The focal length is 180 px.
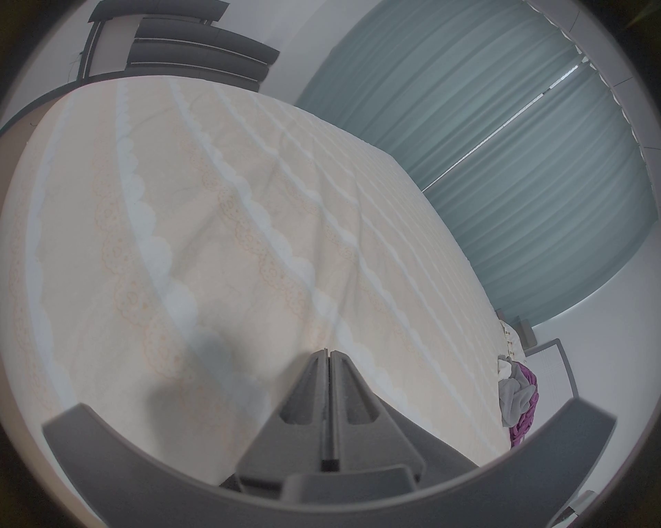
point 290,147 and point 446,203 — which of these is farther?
point 446,203

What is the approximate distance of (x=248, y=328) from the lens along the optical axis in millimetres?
89

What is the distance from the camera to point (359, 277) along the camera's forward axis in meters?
0.167

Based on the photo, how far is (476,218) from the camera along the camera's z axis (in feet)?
3.755

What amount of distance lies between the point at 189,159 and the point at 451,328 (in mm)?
415

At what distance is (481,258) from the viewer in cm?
123.1

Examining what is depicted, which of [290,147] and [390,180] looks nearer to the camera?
[290,147]

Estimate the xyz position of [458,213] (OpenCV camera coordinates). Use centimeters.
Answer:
(102.8, -40.5, 122.0)

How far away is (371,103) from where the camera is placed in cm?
120.9

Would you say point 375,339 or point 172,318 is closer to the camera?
point 172,318

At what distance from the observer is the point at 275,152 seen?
0.622ft

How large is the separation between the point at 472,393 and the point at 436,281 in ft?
0.726

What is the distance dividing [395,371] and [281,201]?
181 millimetres

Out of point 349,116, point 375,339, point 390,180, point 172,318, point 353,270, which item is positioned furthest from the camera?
point 349,116

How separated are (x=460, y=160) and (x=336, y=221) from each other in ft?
4.962

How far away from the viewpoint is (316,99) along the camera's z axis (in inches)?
55.84

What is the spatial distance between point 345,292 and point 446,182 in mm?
1528

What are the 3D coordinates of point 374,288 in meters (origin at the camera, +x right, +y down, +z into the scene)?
(0.044, 0.025, 0.174)

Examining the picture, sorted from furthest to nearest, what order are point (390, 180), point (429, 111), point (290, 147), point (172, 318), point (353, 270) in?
point (429, 111), point (390, 180), point (290, 147), point (353, 270), point (172, 318)

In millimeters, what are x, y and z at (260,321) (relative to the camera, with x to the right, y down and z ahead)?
(-40, 33, 96)

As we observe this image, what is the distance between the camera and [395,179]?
0.623 meters

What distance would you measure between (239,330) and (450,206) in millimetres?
1608

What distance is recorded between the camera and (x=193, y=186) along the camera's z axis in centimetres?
10.5
